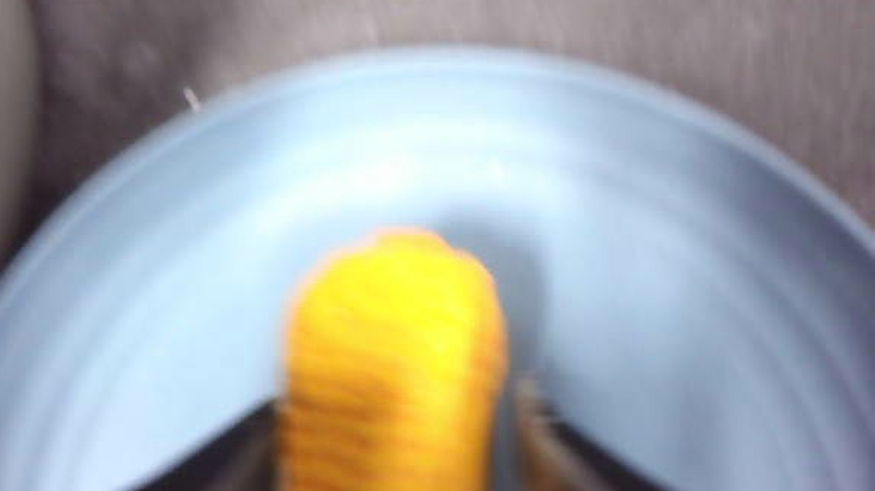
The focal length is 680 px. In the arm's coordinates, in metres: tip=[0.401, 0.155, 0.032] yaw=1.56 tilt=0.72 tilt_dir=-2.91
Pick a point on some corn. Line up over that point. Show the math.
Corn: pixel (398, 347)
Going straight down, the gripper lands at: (401, 413)
Error right in the image ≈ 0.004 m
Error up in the image ≈ 0.008 m
Image right, in the arm's axes = (cos(yaw), sin(yaw)) = (cos(1.56), sin(1.56)) = (0.011, 1.000)
Image up, in the arm's axes = (-sin(yaw), cos(yaw)) = (-1.000, 0.011)
Move = error right * image right + error up * image up = 0.004 * (0.011, 1.000) + 0.008 * (-1.000, 0.011) = (-0.008, 0.004) m
Goal = tip + move = (0.401, 0.155) + (-0.008, 0.004) = (0.393, 0.159) m
Length of the move = sqrt((-0.008)^2 + 0.004^2) = 0.009 m
Lined up already (within 0.02 m)? 0.009 < 0.02, so yes
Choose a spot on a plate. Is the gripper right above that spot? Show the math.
Plate: pixel (687, 284)
Going straight down, the gripper lands at: (401, 413)
Error right in the image ≈ 0.059 m
Error up in the image ≈ 0.028 m
Image right, in the arm's axes = (cos(yaw), sin(yaw)) = (cos(1.56), sin(1.56)) = (0.011, 1.000)
Image up, in the arm's axes = (-sin(yaw), cos(yaw)) = (-1.000, 0.011)
Move = error right * image right + error up * image up = 0.059 * (0.011, 1.000) + 0.028 * (-1.000, 0.011) = (-0.027, 0.059) m
Goal = tip + move = (0.401, 0.155) + (-0.027, 0.059) = (0.374, 0.214) m
Length of the move = sqrt((-0.027)^2 + 0.059^2) = 0.065 m
Lined up (within 0.02 m)? 0.065 >= 0.02, so no
